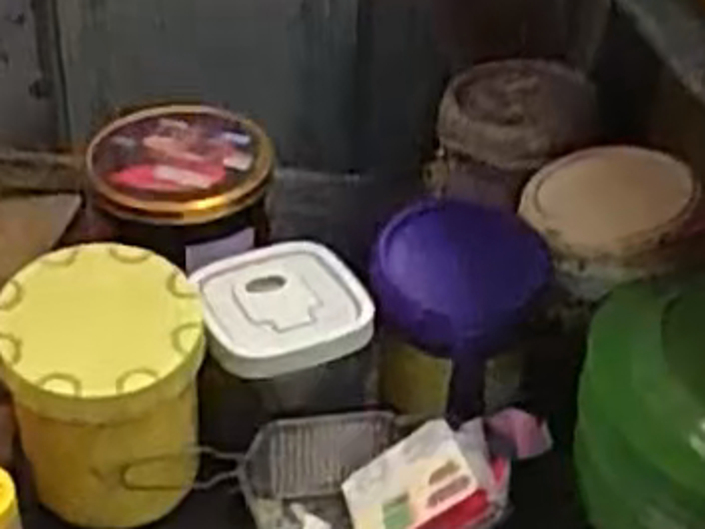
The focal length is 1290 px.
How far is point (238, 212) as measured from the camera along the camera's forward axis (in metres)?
0.973

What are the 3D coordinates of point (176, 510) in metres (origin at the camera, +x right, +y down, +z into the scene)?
(-0.122, 0.170, 0.879)

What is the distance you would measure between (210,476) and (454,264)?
0.234m

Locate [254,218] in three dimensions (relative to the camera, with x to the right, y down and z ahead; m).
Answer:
(-0.075, -0.034, 0.978)

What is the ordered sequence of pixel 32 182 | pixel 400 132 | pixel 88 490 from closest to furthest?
1. pixel 88 490
2. pixel 32 182
3. pixel 400 132

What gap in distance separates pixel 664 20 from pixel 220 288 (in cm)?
35.4

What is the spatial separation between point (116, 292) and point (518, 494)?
30.7cm

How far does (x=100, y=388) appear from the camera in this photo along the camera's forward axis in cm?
80.7

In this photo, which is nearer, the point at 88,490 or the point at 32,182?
the point at 88,490

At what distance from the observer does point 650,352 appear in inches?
36.19

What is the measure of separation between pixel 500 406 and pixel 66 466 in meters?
0.314

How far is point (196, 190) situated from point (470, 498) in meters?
0.315

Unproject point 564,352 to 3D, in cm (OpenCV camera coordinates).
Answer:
(14.8, 6.4, 94.3)

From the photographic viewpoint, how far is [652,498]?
86.4 centimetres

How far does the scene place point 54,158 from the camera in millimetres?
1201

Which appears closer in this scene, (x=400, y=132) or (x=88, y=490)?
(x=88, y=490)

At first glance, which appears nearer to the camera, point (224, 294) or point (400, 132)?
point (224, 294)

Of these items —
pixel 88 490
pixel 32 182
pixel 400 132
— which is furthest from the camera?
pixel 400 132

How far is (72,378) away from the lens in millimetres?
809

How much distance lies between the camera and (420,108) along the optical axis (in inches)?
55.07

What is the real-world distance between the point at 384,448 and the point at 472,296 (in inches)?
5.01

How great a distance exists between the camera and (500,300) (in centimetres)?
94.9

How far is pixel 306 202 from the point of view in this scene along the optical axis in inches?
46.79
